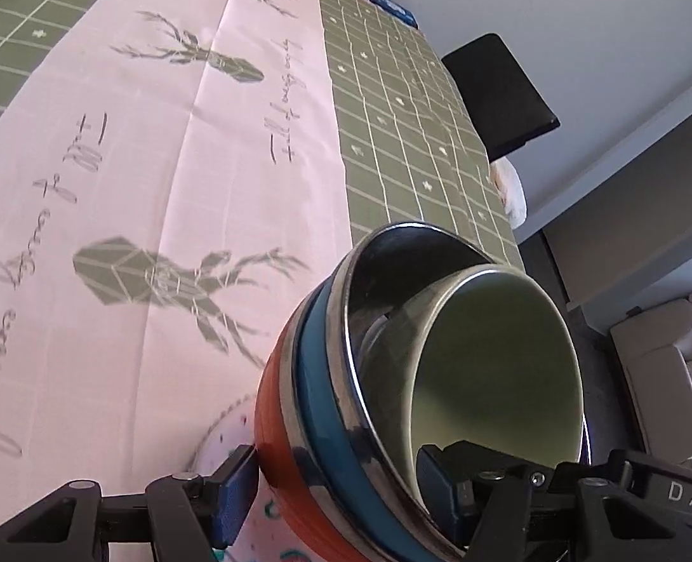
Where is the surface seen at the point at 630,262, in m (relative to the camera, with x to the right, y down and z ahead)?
(1.520, -0.144, 2.223)

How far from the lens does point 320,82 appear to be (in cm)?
52.7

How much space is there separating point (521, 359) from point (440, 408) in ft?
0.13

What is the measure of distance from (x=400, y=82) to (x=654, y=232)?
2127mm

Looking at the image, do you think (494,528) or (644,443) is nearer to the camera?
(494,528)

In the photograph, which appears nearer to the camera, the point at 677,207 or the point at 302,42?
the point at 302,42

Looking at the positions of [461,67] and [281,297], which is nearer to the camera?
[281,297]

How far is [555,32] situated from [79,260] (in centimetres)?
127.9

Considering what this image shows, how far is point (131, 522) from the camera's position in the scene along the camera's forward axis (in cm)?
8.2

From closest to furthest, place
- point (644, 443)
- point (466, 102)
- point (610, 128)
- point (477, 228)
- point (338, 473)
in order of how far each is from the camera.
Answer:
point (338, 473) < point (477, 228) < point (466, 102) < point (610, 128) < point (644, 443)

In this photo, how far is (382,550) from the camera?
113 millimetres

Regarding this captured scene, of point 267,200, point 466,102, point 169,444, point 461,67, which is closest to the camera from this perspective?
point 169,444

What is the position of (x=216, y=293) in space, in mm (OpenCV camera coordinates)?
(-78, 7, 279)

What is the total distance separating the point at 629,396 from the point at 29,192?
107.10 inches

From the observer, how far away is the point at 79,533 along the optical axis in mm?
66

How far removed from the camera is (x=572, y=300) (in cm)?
250.7

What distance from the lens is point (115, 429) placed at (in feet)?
0.66

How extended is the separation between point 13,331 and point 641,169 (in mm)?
2927

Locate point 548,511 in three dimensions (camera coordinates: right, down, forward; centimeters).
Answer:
(4.4, 4.8, 8.6)

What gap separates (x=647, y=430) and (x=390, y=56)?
2.27 m

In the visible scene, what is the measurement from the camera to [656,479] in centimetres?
11.0

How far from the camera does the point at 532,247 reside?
260.5 centimetres

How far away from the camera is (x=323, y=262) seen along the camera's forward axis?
1.159 ft
